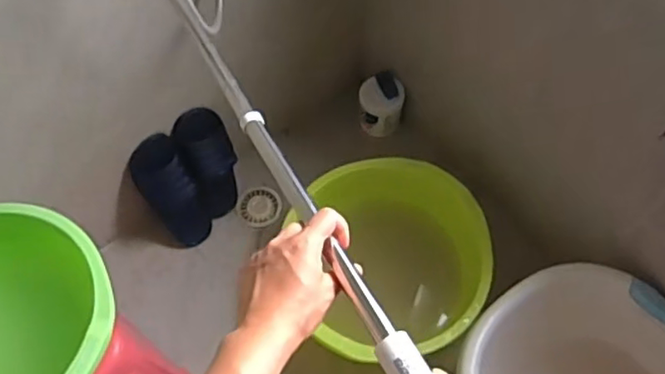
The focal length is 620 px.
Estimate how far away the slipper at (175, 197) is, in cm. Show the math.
Opposite edges: (142, 140), (196, 246)
Real span parallel to the image plane ≈ 27.3 cm
Apparent span = √((196 − 142)² + (246 − 140)²) = 119 px
Depth = focal length × real span / apparent span = 620 × 27.3 / 119 = 142.2 cm
